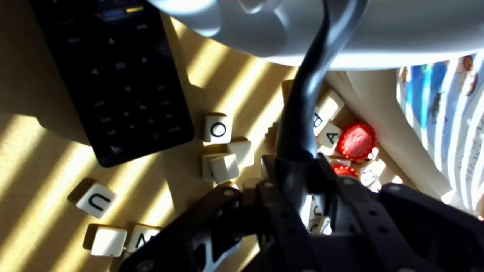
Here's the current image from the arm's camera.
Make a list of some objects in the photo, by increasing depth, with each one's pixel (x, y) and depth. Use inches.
1. black remote control: [113, 59]; 5.5 in
2. white letter cube: [98, 199]; 6.8 in
3. white letter cube: [108, 241]; 7.1 in
4. white letter cube: [218, 129]; 7.5 in
5. white letter cube: [224, 168]; 7.6 in
6. white letter cube: [207, 175]; 7.7 in
7. white letter cube: [242, 149]; 7.9 in
8. white letter cube: [319, 122]; 8.8 in
9. white letter cube: [329, 106]; 8.8 in
10. blue white printed packet: [442, 102]; 9.0 in
11. white letter cube: [329, 135]; 9.1 in
12. red bottle cap: [357, 141]; 9.3 in
13. white letter cube: [334, 162]; 9.4 in
14. white letter cube: [369, 173]; 9.7 in

